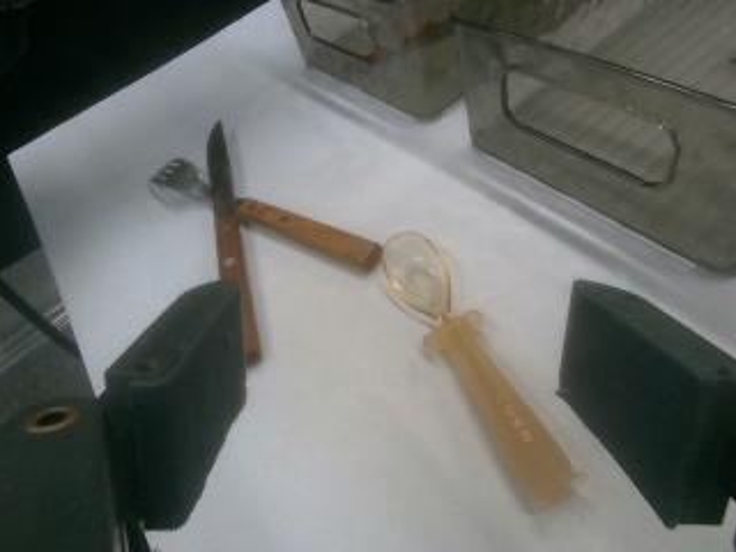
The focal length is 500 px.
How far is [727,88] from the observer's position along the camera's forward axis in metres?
0.26

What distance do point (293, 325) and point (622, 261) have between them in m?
0.15

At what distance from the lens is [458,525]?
0.569ft

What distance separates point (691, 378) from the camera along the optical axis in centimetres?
6.9

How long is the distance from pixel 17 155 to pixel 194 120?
176 millimetres

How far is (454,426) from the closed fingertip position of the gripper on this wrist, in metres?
0.10

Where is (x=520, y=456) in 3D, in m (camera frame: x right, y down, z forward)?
(0.051, 0.061, 0.168)

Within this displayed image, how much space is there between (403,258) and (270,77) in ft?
0.77

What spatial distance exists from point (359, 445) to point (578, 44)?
26.4 cm

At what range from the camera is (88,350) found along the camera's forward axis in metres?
0.27

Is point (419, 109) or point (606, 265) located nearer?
point (606, 265)

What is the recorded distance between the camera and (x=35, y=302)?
126.3cm

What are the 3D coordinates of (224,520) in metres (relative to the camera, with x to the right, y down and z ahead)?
(-0.057, 0.096, 0.195)

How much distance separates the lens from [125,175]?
0.37 m

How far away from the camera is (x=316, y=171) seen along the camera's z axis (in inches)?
12.26

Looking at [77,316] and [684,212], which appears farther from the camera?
[77,316]

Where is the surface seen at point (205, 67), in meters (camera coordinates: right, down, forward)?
(-0.144, -0.184, 0.438)

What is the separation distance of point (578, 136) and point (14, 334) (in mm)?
1418

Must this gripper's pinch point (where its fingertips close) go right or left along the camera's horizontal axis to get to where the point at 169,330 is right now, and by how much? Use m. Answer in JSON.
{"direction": "left", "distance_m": 0.038}

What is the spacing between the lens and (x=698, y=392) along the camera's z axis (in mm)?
68

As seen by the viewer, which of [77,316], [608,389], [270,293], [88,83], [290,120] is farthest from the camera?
[88,83]

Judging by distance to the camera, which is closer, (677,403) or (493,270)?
(677,403)

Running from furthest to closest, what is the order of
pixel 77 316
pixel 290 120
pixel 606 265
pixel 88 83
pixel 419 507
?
pixel 88 83 > pixel 290 120 > pixel 77 316 > pixel 606 265 > pixel 419 507

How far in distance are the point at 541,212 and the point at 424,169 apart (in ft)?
0.24

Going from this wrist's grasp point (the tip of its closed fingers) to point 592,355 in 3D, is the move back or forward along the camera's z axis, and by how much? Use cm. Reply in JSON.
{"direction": "back", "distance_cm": 2.1}

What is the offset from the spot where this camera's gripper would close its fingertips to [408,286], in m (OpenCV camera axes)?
(0.013, -0.002, 0.128)

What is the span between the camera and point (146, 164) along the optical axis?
36.9cm
